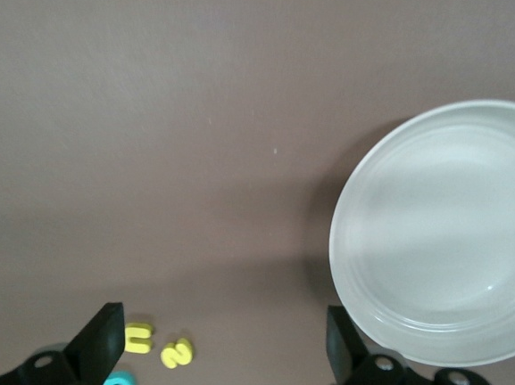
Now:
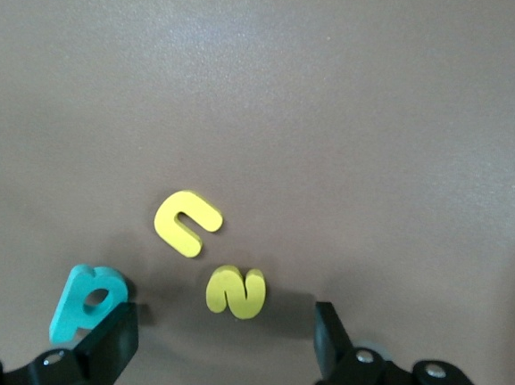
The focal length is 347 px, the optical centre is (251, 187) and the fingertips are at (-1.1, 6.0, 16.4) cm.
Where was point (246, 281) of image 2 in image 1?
[177, 348]
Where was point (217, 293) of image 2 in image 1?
[167, 360]
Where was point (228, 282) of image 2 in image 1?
[169, 353]
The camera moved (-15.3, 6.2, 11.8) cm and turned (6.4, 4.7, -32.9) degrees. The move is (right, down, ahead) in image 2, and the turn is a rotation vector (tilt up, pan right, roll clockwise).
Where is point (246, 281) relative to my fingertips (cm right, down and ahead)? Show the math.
In image 1: (177, 348)
Lens distortion: small
Without the rotation = (177, 348) rotated by (-6.4, -4.7, 32.9) degrees = (49, 320)
Parallax in x = 49 - 246 = -197 px
Pixels from centre = 49 - 251 = -202 px
Depth = (focal length * move right - pixels from centre * move ahead) / parallax = (347 * (-15.3) - (-202) * 11.8) / (-197) = (-5309.1 - (-2383.6)) / (-197) = -2925.5 / (-197) = 14.9 cm
Right of the camera = (x - centre x) * depth / focal length = (246 - 251) * 14.9 / 347 = -0.2 cm
Down from the camera = (y - centre y) * depth / focal length = (281 - 187) * 14.9 / 347 = 4.0 cm
From the fingertips = (right, down, depth) - fingertips = (-0.2, 4.0, 14.9) - (-1.1, 6.0, 16.4) = (0.9, -2.0, -1.5) cm
Between the fingers? no
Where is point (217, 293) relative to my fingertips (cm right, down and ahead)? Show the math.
In image 1: (167, 360)
Lens distortion: small
Without the rotation = (167, 360) rotated by (-6.4, -4.7, 32.9) degrees = (32, 326)
Parallax in x = 32 - 217 = -185 px
Pixels from centre = 32 - 251 = -219 px
Depth = (focal length * move right - pixels from centre * move ahead) / parallax = (347 * (-15.3) - (-219) * 11.8) / (-185) = (-5309.1 - (-2584.2)) / (-185) = -2724.9 / (-185) = 14.7 cm
Right of the camera = (x - centre x) * depth / focal length = (217 - 251) * 14.7 / 347 = -1.4 cm
Down from the camera = (y - centre y) * depth / focal length = (293 - 187) * 14.7 / 347 = 4.5 cm
From the fingertips = (right, down, depth) - fingertips = (-1.4, 4.5, 14.7) - (-1.1, 6.0, 16.4) = (-0.3, -1.5, -1.7) cm
Between the fingers? maybe
